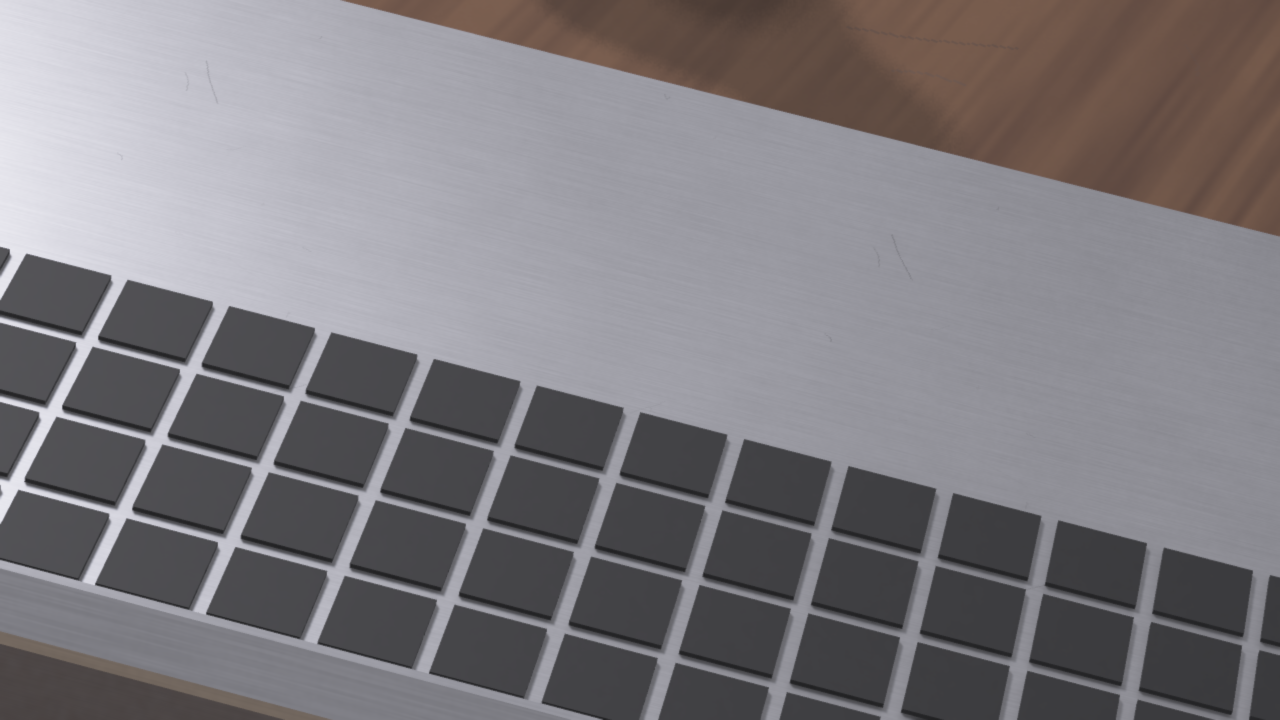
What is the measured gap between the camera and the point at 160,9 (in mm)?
730

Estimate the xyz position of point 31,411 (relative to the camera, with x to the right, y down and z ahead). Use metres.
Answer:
(-0.104, 0.009, 0.642)

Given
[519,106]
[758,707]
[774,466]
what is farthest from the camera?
[519,106]

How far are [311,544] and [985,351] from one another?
0.138 m

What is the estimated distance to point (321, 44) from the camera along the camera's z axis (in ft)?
2.393

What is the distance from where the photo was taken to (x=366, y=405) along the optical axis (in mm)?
655

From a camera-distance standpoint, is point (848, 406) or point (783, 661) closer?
point (783, 661)

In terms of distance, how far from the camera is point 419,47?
0.733 metres

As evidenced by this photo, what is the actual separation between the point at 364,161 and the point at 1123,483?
15.5 cm

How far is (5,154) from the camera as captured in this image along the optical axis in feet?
2.271

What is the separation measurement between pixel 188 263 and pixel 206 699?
32.1 centimetres

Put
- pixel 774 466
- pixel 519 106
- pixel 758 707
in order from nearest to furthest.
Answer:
pixel 758 707 → pixel 774 466 → pixel 519 106

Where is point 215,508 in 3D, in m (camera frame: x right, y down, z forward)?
(-0.072, 0.025, 0.631)

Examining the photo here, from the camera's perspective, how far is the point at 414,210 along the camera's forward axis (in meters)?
0.697

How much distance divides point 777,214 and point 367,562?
126mm

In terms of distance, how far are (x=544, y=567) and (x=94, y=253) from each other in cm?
10.8

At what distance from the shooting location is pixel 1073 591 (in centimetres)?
64.6

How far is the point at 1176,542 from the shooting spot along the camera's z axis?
65.9 centimetres

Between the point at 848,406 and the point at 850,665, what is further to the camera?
the point at 848,406

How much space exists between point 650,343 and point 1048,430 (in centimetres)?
7.4

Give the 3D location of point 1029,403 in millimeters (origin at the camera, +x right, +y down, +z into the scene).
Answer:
(71, 8, 681)

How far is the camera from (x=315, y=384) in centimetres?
65.7

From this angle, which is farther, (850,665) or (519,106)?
(519,106)
